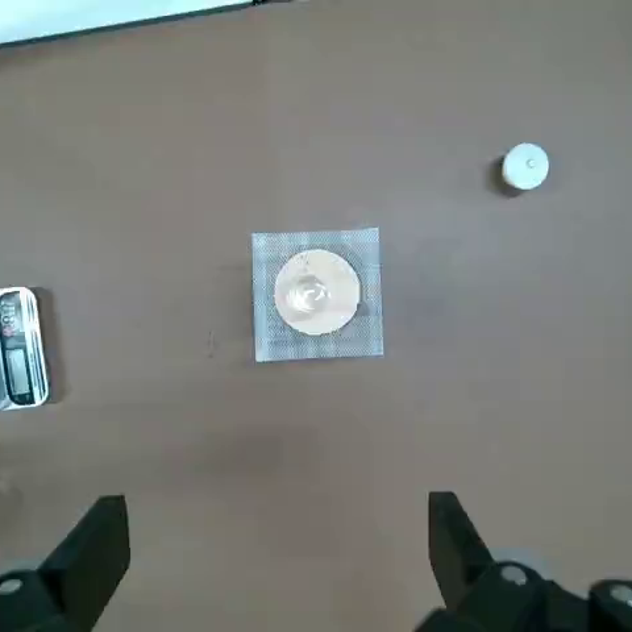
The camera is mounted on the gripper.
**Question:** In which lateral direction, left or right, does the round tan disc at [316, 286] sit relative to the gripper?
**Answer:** Confirmed: right.

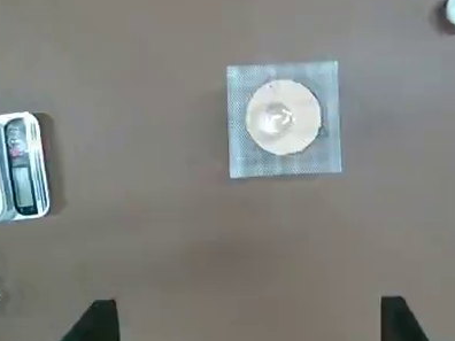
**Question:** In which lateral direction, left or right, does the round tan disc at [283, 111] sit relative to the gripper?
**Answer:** Confirmed: right.

